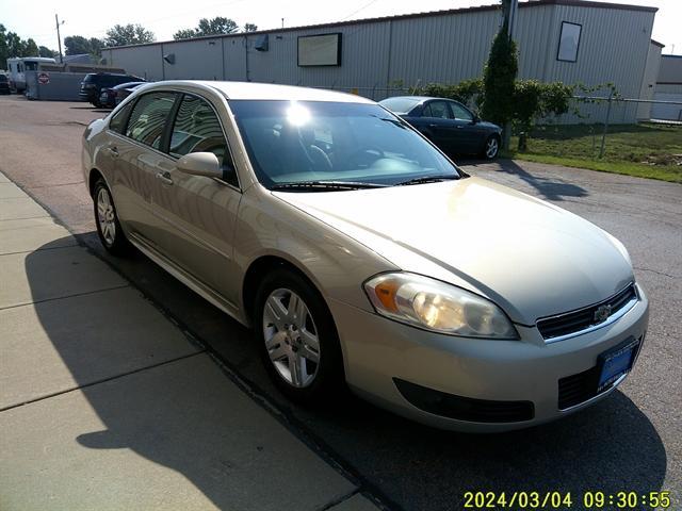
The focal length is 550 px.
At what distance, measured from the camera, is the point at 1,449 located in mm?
2445

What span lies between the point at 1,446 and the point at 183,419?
0.78 metres

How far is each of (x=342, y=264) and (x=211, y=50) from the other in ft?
136

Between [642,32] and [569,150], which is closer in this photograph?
[569,150]

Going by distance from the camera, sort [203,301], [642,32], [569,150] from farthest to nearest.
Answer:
[642,32] → [569,150] → [203,301]

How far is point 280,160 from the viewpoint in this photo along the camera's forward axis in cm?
324

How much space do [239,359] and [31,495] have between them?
4.48 feet

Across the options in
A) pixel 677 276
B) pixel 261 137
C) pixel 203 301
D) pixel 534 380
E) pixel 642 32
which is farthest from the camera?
pixel 642 32

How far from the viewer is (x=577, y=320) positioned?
235cm

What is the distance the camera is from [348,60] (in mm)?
30062

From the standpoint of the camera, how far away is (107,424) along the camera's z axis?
8.69ft

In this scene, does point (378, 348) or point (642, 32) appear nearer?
point (378, 348)

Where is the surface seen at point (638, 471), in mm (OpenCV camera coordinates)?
(1336, 968, 2477)

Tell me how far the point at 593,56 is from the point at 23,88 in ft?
123

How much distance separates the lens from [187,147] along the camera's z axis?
3.72m

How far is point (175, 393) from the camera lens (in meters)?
2.95

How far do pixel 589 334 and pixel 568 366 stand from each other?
0.21 m

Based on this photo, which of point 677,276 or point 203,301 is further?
point 677,276

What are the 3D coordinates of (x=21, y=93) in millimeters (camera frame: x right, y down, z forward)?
(-24390, -12419, 42188)

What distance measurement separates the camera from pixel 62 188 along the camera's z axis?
805 centimetres

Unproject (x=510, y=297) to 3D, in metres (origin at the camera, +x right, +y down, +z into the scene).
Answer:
(0.69, 0.17, 2.25)

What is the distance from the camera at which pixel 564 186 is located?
32.8 ft

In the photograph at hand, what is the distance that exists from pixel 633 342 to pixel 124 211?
151 inches
